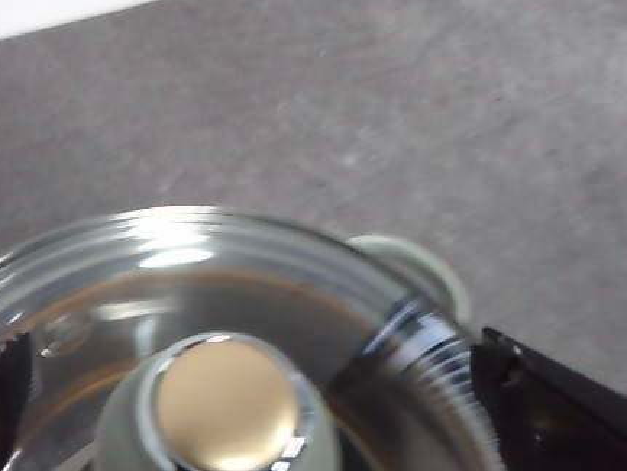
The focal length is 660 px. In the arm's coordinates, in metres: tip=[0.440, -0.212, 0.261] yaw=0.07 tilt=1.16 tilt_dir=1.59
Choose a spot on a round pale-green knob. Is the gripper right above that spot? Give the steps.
Round pale-green knob: at (219, 452)
Going straight down, the gripper lands at: (236, 469)
Error right in the picture ~ -0.005 m
Error up in the picture ~ 0.004 m
Picture right, in the arm's axes = (cos(yaw), sin(yaw)) = (cos(0.07), sin(0.07)) = (0.998, 0.070)
Picture up, in the arm's axes = (-sin(yaw), cos(yaw)) = (-0.070, 0.998)
Move = error right * picture right + error up * picture up = -0.005 * (0.998, 0.070) + 0.004 * (-0.070, 0.998) = (-0.005, 0.004) m
Goal = tip + move = (0.440, -0.212) + (-0.005, 0.004) = (0.435, -0.208) m
Length of the move = sqrt((-0.005)**2 + 0.004**2) = 0.006 m
Lined up (within 0.02 m)? 0.006 < 0.02, so yes
